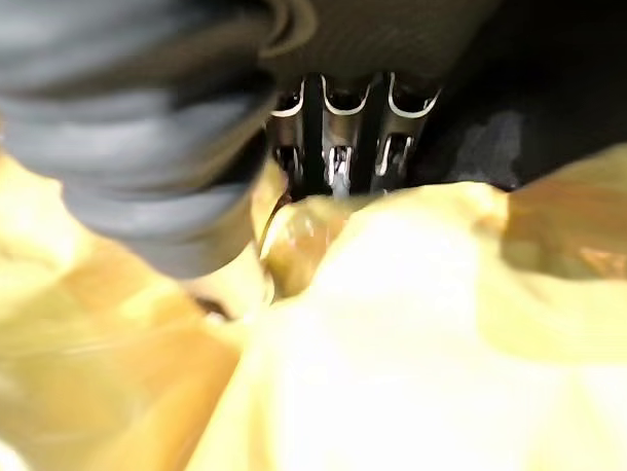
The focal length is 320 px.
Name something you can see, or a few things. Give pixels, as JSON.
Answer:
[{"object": "yellow bag", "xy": [442, 351]}]

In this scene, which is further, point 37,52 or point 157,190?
point 157,190

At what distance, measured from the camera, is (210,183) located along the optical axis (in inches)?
2.76

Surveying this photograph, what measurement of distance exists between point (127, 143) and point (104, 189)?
0.61 inches

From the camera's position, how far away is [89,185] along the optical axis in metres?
0.06

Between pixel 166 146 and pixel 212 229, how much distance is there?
0.03 metres

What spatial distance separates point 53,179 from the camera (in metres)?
0.06

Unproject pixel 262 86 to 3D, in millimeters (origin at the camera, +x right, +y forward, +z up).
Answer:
(-10, 63, 28)

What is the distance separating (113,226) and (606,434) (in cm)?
13.3

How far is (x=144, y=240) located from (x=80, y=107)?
33mm

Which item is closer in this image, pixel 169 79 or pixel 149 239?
pixel 169 79

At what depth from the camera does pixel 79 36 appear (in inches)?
1.60

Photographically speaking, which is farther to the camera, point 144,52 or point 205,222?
point 205,222

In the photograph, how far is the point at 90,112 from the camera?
0.166ft

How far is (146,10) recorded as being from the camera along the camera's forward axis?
4.2 centimetres

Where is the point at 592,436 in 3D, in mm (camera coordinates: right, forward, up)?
(73, 86, -53)

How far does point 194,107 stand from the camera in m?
0.06

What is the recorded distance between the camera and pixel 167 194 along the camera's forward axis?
68 mm
